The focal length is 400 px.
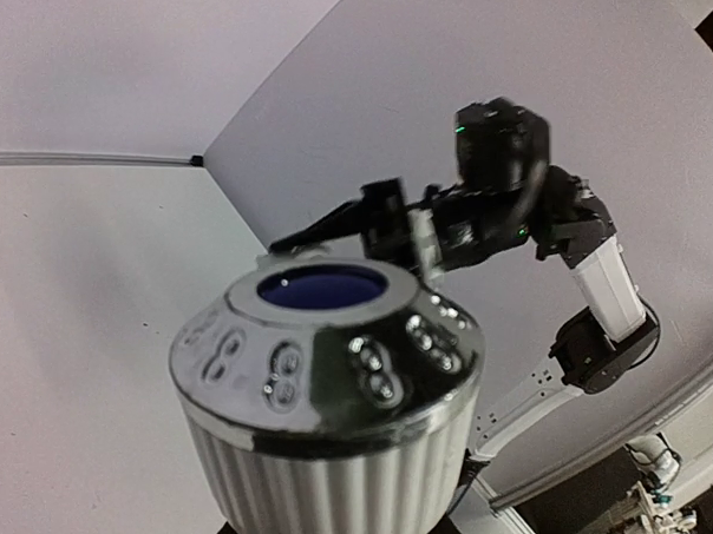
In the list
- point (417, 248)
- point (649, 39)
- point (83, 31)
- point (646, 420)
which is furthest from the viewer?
point (646, 420)

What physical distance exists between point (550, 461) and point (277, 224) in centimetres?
78.0

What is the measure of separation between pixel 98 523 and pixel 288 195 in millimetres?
683

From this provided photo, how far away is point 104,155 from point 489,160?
657 millimetres

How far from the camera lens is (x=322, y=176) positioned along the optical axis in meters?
0.787

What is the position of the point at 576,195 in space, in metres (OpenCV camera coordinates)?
(0.187, -0.060, 0.303)

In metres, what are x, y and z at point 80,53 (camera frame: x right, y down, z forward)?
(-0.385, -0.299, 0.415)

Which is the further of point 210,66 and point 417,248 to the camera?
point 210,66

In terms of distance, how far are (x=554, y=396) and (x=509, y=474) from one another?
40.7 cm

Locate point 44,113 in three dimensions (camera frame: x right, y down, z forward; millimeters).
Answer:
(-465, -227, 442)

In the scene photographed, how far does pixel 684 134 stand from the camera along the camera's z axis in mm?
536

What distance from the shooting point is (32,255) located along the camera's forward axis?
15.02 inches

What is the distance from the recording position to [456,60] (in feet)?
2.164

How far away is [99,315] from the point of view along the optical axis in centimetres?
41.9

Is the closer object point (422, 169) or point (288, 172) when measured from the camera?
point (422, 169)

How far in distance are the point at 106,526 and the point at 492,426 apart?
0.504 metres

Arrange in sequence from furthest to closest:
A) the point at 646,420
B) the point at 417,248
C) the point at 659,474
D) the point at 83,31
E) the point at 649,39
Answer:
the point at 659,474
the point at 646,420
the point at 649,39
the point at 83,31
the point at 417,248

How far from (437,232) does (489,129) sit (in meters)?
0.087

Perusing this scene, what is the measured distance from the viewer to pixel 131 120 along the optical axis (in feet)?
1.993

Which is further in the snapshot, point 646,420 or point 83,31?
point 646,420

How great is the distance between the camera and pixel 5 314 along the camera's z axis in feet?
1.029

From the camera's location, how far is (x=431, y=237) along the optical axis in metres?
0.287

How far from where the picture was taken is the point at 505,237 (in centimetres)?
30.4
